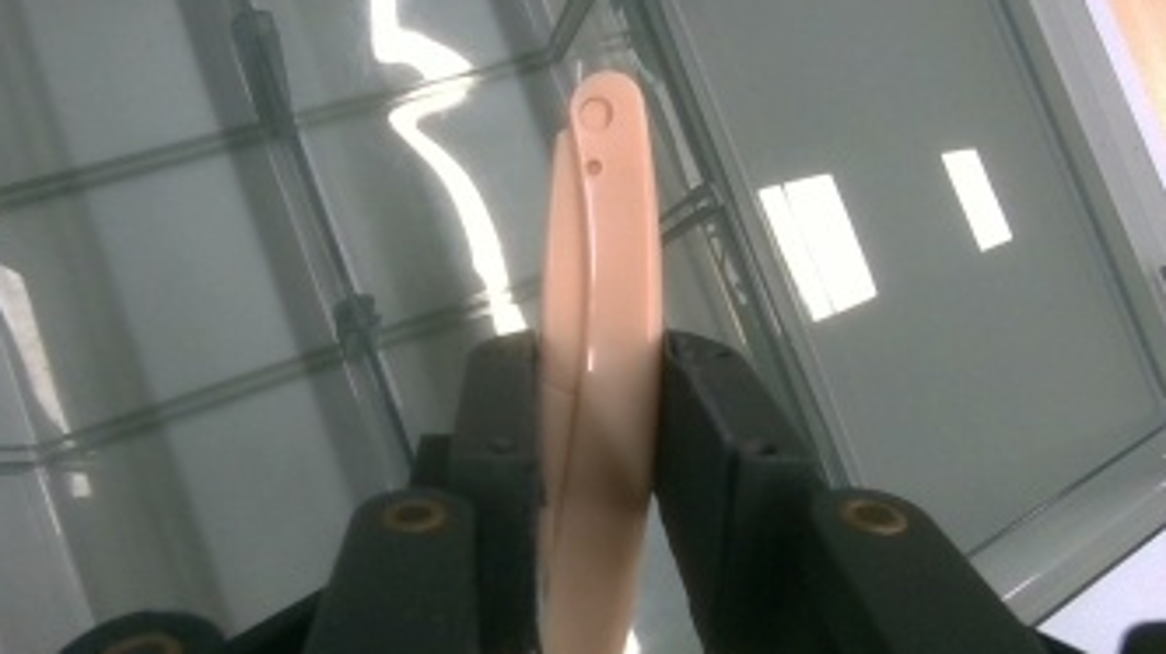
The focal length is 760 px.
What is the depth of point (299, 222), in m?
0.154
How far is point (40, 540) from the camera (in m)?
0.138
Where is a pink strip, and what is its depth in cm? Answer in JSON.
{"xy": [593, 379], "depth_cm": 8.6}
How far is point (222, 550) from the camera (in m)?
0.144
